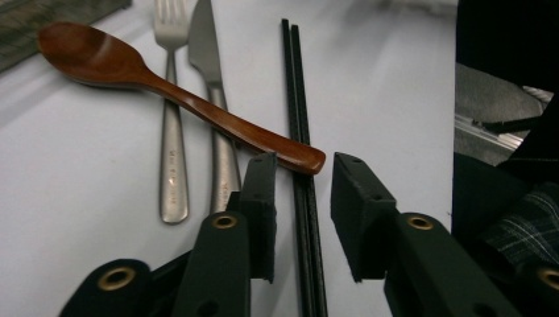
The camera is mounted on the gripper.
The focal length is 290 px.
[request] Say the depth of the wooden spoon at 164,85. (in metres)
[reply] About 0.160 m.
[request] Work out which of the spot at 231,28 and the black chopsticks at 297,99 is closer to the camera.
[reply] The black chopsticks at 297,99.
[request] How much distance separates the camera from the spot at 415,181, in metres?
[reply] About 0.168 m.
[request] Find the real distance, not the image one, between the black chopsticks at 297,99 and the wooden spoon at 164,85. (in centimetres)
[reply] About 8.2 cm.
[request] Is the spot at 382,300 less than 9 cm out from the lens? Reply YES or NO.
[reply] NO.
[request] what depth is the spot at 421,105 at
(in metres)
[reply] About 0.210 m.
